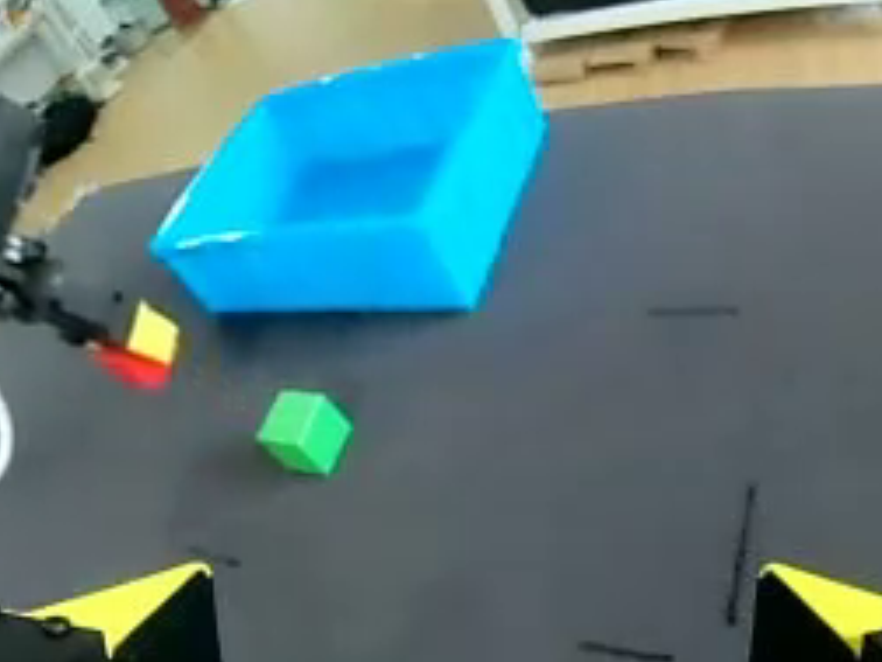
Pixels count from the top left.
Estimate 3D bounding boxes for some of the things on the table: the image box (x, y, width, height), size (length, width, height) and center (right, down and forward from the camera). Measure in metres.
green cube: [256, 389, 94, 87]; [0.035, 0.034, 0.028]; [-0.069, 0.055, 0.376] m

